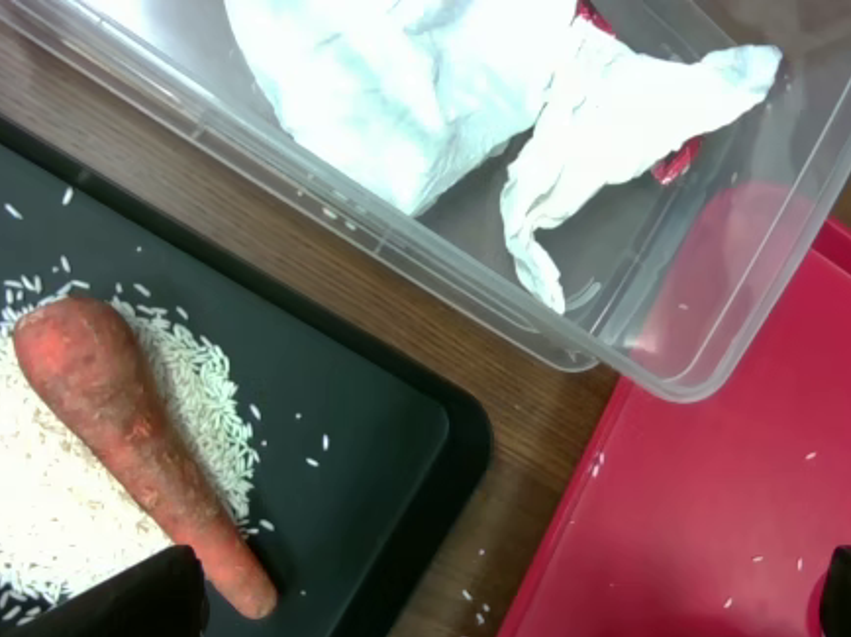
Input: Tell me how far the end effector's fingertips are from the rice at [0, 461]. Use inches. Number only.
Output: 9.7
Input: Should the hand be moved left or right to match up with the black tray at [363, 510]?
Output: left
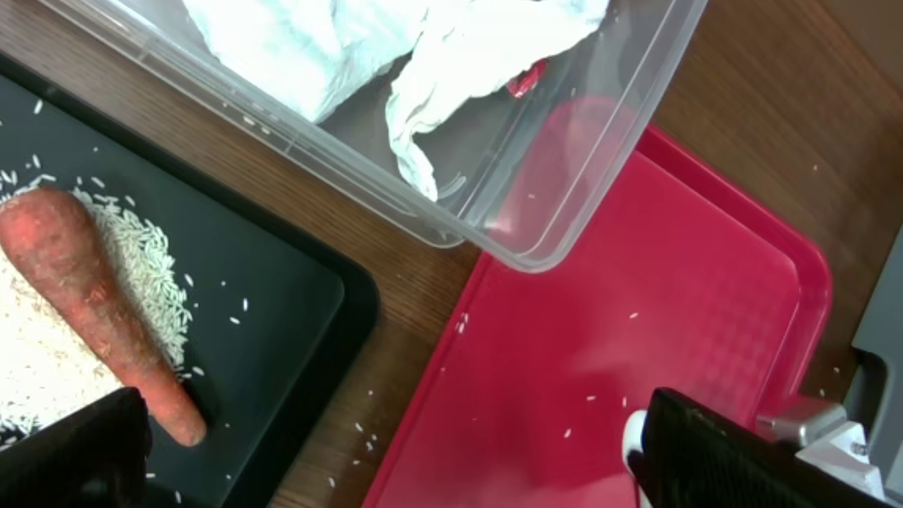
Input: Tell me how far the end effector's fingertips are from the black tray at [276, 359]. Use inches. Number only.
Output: 8.2
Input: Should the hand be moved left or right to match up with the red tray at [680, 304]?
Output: right
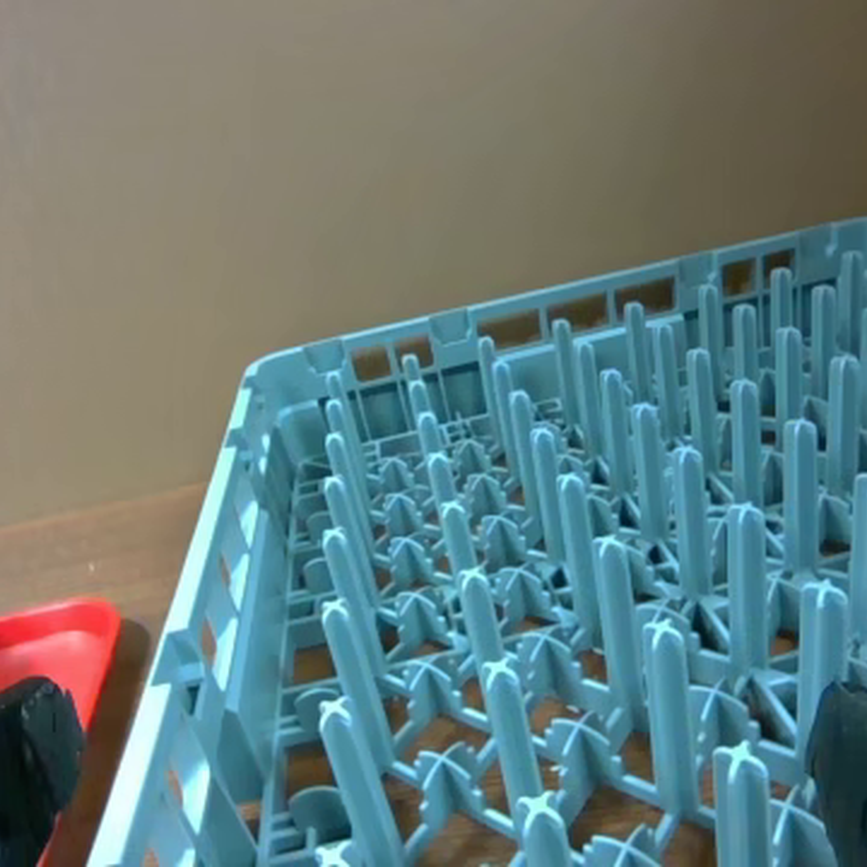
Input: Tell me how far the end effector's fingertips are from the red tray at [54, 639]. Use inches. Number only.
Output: 17.7
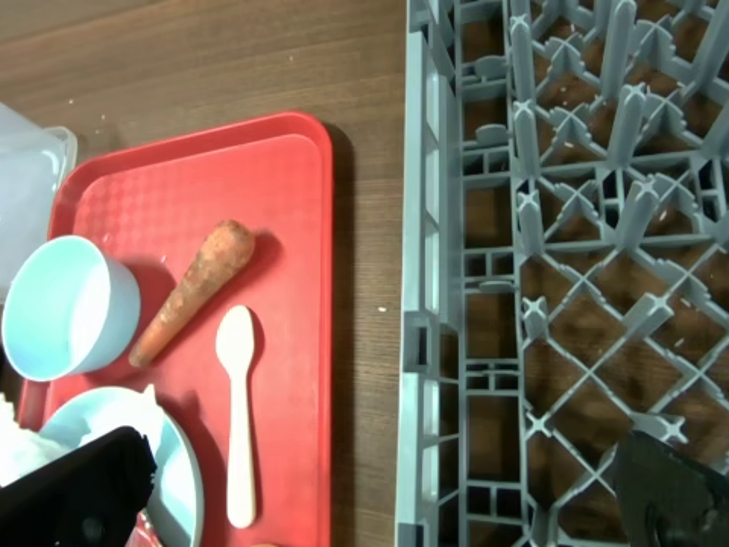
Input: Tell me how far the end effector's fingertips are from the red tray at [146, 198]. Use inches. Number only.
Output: 16.9
